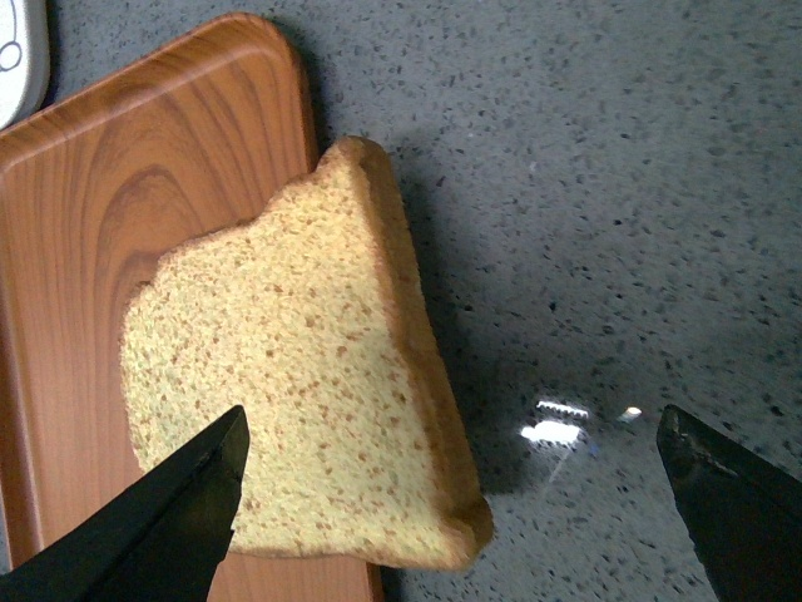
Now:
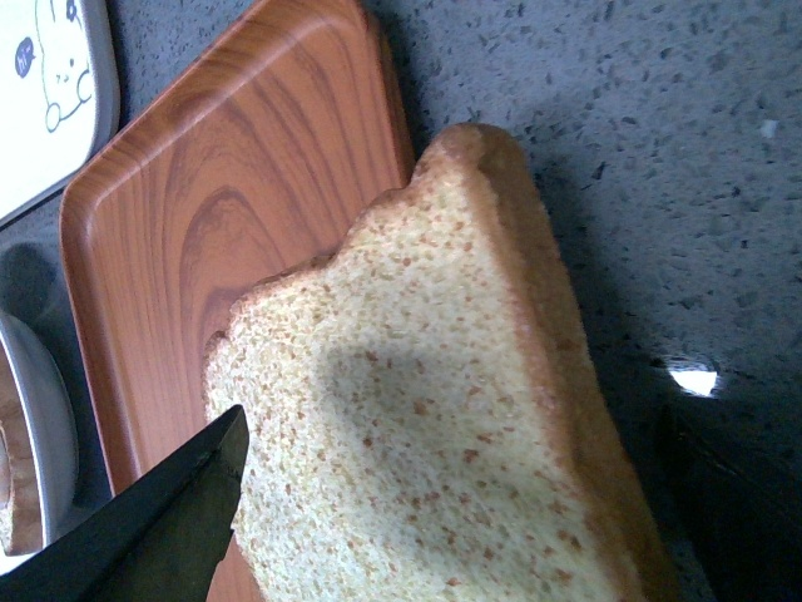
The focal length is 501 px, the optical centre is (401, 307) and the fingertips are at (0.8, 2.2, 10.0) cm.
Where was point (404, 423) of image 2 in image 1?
[298, 334]
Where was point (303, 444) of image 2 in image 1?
[215, 363]
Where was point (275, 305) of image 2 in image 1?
[202, 255]
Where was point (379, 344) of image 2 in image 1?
[284, 279]
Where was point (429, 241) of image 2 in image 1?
[325, 208]
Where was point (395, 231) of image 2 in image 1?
[302, 201]
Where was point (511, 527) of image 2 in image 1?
[365, 395]
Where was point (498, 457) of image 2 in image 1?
[359, 348]
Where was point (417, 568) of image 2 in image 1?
[299, 441]
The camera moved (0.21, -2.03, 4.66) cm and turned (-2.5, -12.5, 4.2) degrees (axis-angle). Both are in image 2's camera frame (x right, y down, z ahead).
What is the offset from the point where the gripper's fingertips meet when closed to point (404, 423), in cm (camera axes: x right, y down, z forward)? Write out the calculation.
Match in image 1: (298, 334)
Lens distortion: small
With the camera's turn undone = (298, 334) rotated by (2.5, 12.5, -4.2) degrees = (410, 315)
Parallax in y = 315 - 423 = -108 px
Pixels from centre = 315 - 307 = 8 px
Depth = (focal length × move down - pixels from centre × move ahead) / parallax = (501 × (-2.03) - 8 × 4.66) / (-108) = (-1017.03 - 37.28) / (-108) = -1054.31 / (-108) = 9.8 cm
Right of the camera = (x - centre x) × depth / focal length = (404 - 401) × 9.8 / 501 = 0.1 cm
Down from the camera = (y - centre y) × depth / focal length = (423 - 307) × 9.8 / 501 = 2.3 cm
Offset = (right, down, depth) - fingertips = (0.1, 2.3, 9.8) - (0.8, 2.2, 10.0) = (-0.7, 0.1, -0.2) cm
Between the fingers? yes
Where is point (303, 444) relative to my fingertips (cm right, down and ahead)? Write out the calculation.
Match in image 1: (215, 363)
Lens distortion: small
With the camera's turn undone = (215, 363) rotated by (2.5, 12.5, -4.2) degrees = (336, 347)
Parallax in y = 347 - 444 = -97 px
Pixels from centre = 347 - 307 = 40 px
Depth = (focal length × move down - pixels from centre × move ahead) / parallax = (501 × (-2.03) - 40 × 4.66) / (-97) = (-1017.03 - 186.4) / (-97) = -1203.43 / (-97) = 12.4 cm
Right of the camera = (x - centre x) × depth / focal length = (303 - 401) × 12.4 / 501 = -2.4 cm
Down from the camera = (y - centre y) × depth / focal length = (444 - 307) × 12.4 / 501 = 3.4 cm
Offset = (right, down, depth) - fingertips = (-2.4, 3.4, 12.4) - (0.8, 2.2, 10.0) = (-3.2, 1.2, 2.4) cm
Between the fingers? no
